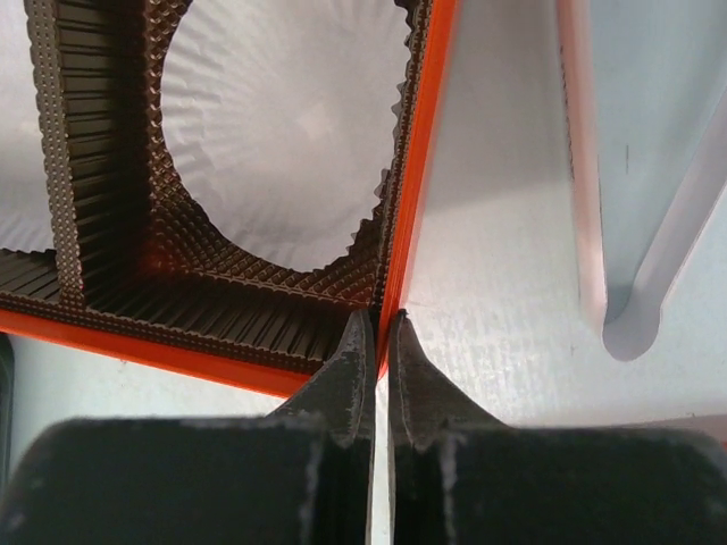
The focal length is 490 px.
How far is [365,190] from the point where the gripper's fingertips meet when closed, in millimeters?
51

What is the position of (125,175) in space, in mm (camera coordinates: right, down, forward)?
(-83, -34, 174)

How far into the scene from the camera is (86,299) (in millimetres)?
166

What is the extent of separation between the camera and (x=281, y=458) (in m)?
0.033

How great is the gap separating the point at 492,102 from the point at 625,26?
4.4cm

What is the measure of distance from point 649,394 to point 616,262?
58mm

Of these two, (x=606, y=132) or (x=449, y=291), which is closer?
(x=606, y=132)

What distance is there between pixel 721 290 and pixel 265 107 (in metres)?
0.172

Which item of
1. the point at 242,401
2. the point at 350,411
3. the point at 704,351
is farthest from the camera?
the point at 242,401

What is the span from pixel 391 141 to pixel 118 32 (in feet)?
0.308

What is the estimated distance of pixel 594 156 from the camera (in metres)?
0.158

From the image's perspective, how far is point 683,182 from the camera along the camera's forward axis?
155 mm

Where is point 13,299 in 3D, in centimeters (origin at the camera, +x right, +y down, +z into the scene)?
(-11.7, 0.9, 16.9)

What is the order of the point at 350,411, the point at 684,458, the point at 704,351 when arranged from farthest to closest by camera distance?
the point at 704,351 > the point at 350,411 > the point at 684,458

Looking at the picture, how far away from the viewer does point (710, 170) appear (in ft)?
0.500

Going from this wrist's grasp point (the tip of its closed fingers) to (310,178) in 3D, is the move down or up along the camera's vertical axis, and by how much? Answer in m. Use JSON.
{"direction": "up", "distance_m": 0.050}

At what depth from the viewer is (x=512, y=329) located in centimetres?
18.6

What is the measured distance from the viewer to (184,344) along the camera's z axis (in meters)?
0.157

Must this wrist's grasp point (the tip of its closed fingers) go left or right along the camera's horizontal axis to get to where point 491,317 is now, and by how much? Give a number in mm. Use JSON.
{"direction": "right", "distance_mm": 43}

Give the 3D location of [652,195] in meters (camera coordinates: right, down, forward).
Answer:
(0.097, -0.026, 0.159)

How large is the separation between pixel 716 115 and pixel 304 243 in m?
0.142

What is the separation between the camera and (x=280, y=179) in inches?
6.95

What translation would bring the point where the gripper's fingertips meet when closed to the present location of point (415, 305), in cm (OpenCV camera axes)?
(1.4, -0.4, 4.1)

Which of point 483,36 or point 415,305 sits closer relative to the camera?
point 483,36

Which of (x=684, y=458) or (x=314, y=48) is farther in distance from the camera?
(x=314, y=48)

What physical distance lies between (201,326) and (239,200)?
49mm

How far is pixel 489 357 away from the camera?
19.3 centimetres
